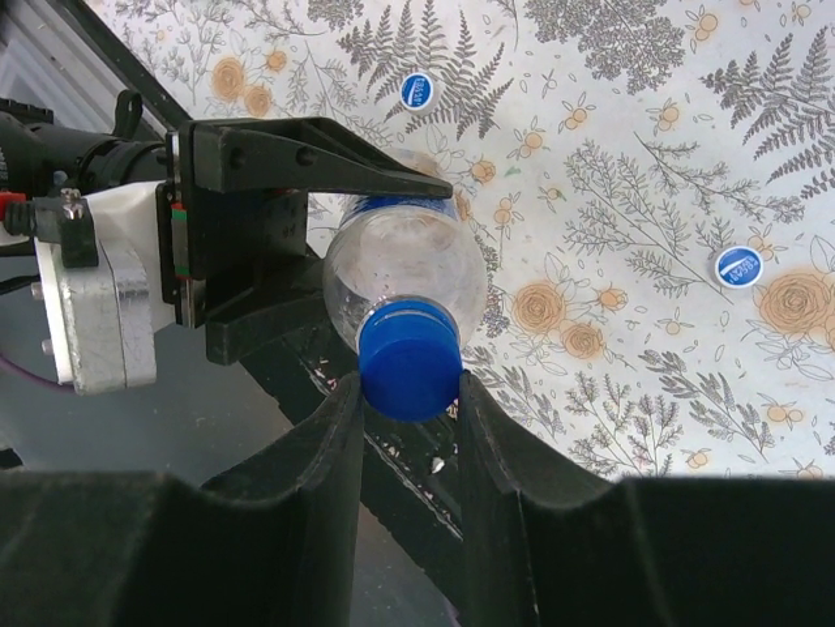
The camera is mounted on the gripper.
(1) From this view, does the blue cap @ x=410, y=353 appear wider than 5 centimeters?
Solution: no
(2) What vertical direction in the picture is the blue label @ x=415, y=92 from the blue cap @ x=410, y=353, up or down?
Solution: up
(3) Is the blue label closer to the camera than the blue cap @ x=410, y=353? Answer closer if so, farther if not.
Solution: farther
